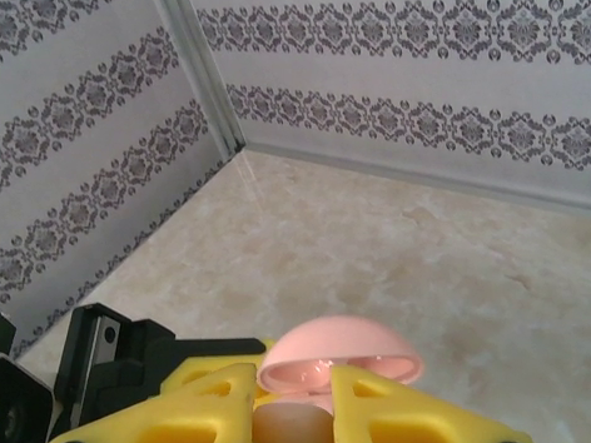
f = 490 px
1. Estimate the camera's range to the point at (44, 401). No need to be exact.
13 cm, roughly.
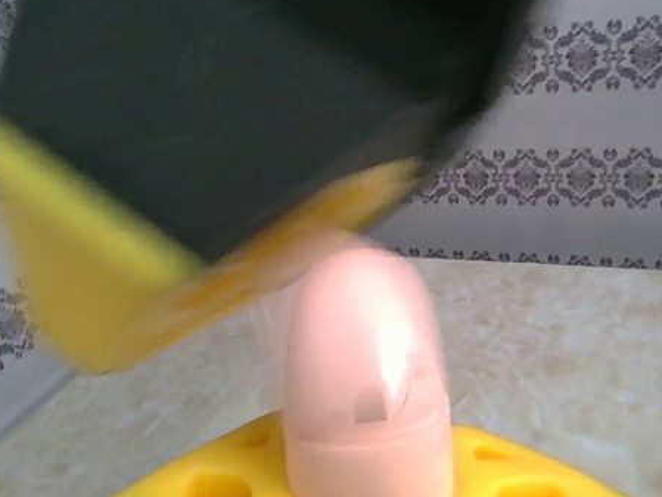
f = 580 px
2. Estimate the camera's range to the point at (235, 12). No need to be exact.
7 cm, roughly.
